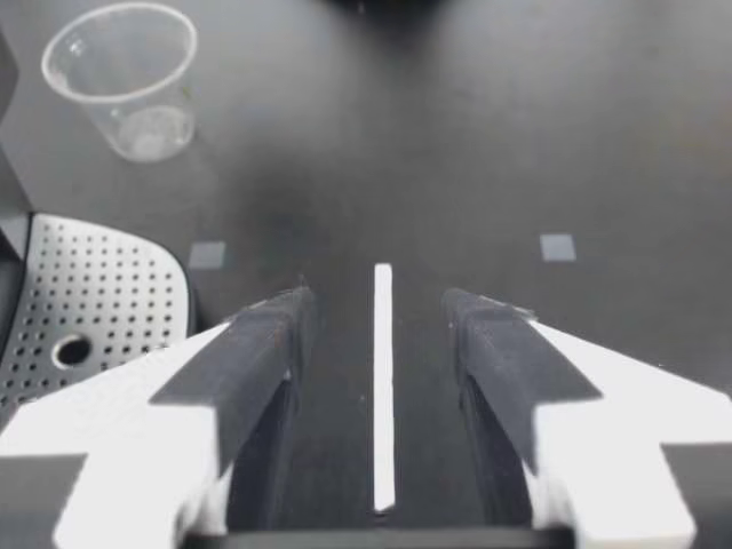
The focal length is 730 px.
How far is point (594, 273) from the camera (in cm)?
41.3
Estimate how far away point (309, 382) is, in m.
0.38
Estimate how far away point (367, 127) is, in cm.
48.0
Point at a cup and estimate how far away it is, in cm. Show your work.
Location: (118, 62)
Opposite edges: (92, 119), (190, 20)
Apparent size = √((190 - 92)² + (119 - 20)²) = 139 px
Physical size ≈ 8.3 cm
Distance = focal length × physical size / apparent size = 730 × 8.3 / 139 = 43.6 cm
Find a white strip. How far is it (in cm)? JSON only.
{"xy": [384, 496], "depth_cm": 34.5}
